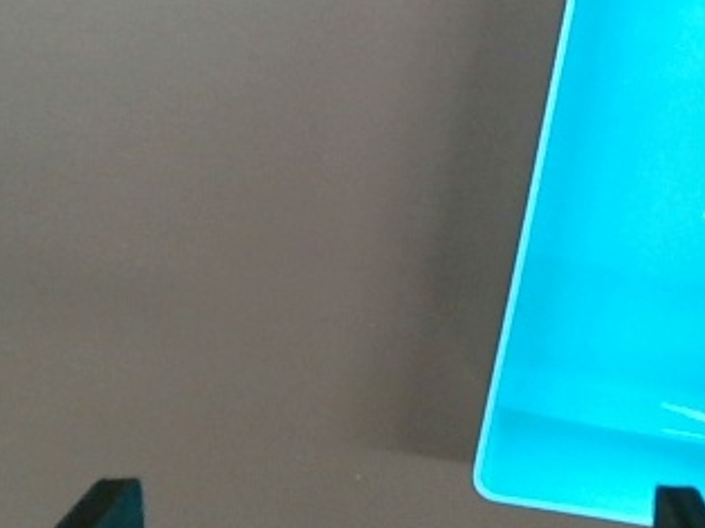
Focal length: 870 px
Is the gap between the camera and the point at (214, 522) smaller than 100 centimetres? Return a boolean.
true
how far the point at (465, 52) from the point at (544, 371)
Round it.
about 21 centimetres
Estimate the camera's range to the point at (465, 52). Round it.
about 53 centimetres
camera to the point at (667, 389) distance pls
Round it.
about 56 centimetres
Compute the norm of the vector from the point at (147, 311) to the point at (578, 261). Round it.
about 28 centimetres
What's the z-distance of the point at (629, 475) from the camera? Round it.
about 52 centimetres
